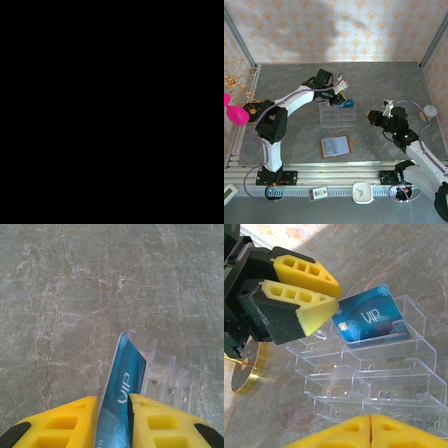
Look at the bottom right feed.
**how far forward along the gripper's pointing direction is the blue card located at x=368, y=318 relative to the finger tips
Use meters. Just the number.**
0.148

